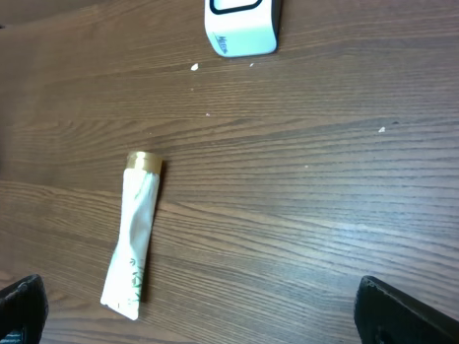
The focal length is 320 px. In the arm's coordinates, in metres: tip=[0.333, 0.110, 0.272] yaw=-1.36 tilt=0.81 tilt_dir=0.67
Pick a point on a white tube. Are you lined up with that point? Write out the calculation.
White tube: pixel (141, 175)
Going straight down, the gripper lands at: (311, 274)
Offset right in the image: about -0.199 m
Offset up in the image: about 0.122 m
Image right, in the arm's axes = (cos(yaw), sin(yaw)) = (cos(-1.36), sin(-1.36)) = (0.209, -0.978)
Image up, in the arm's axes = (-sin(yaw), cos(yaw)) = (0.978, 0.209)
Move = offset right * image right + offset up * image up = -0.199 * (0.209, -0.978) + 0.122 * (0.978, 0.209) = (0.078, 0.220) m
Target = tip + move = (0.333, 0.110) + (0.078, 0.220) = (0.411, 0.330) m
Length of the move = sqrt(0.078^2 + 0.220^2) = 0.233 m
Lined up (within 0.02 m)? 0.233 >= 0.02, so no
